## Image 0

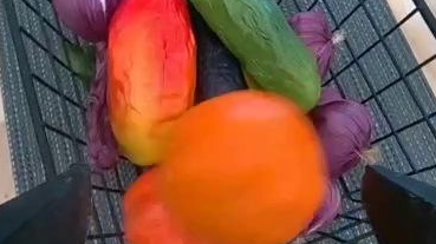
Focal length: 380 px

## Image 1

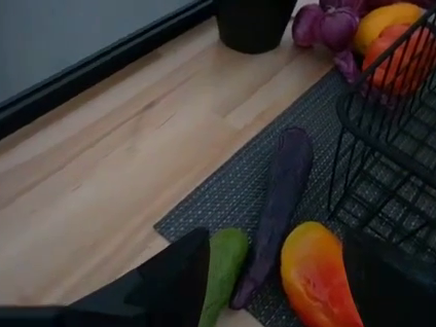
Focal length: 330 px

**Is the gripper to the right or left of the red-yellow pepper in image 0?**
right

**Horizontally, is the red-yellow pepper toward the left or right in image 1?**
right

